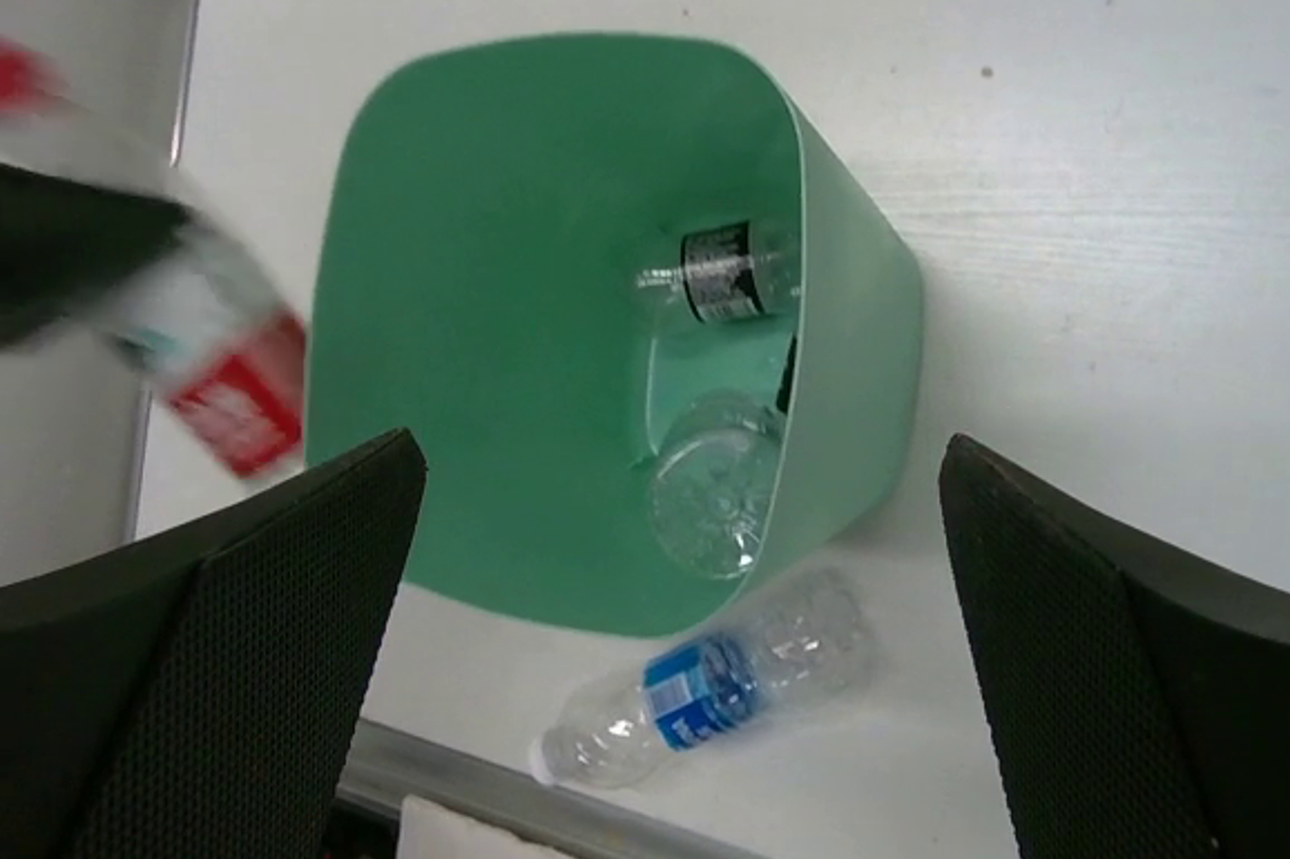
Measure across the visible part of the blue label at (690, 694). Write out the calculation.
Actual span ≈ 6.1 cm
Endpoints: (650, 711), (748, 670)
Span in pixels = sqrt((748 - 650)^2 + (711 - 670)^2) = 106 px
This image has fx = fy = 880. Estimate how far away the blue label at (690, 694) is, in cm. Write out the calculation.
Distance from the camera = focal length * actual span / span in pixels = 880 * 6.1 / 106 = 50.6 cm
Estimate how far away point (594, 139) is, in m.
0.403
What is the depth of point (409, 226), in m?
0.379
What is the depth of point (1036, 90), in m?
0.489
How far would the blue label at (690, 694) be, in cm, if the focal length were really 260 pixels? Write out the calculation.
Distance from the camera = focal length * actual span / span in pixels = 260 * 6.1 / 106 = 15.0 cm
